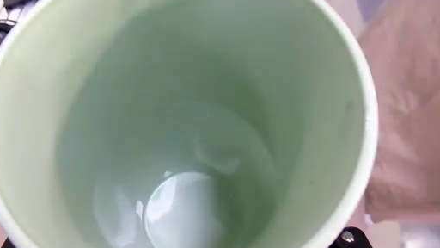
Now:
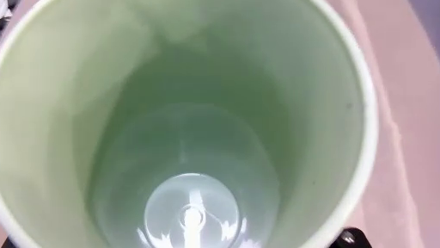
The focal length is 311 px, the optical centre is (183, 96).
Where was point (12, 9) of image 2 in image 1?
[9, 9]
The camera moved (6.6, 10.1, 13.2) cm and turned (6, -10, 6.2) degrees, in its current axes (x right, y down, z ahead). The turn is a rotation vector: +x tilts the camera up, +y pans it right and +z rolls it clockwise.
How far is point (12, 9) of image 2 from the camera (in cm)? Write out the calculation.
In image 1: (9, 9)
Lens distortion: too large to triangulate
Estimated depth ≈ 62.5 cm
